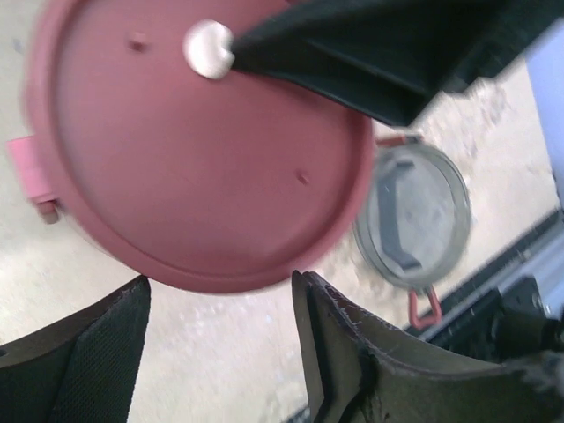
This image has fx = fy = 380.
- Is the red disc lid at [208, 172] beyond where the jaws end up after a 3 inches advance along their pointing direction? Write 1 for yes and 0 for no.
- 0
- Within 0.48 inches, is the end effector aimed at the red disc lid at [208, 172]? Write 1 for yes and 0 for no.
- 0
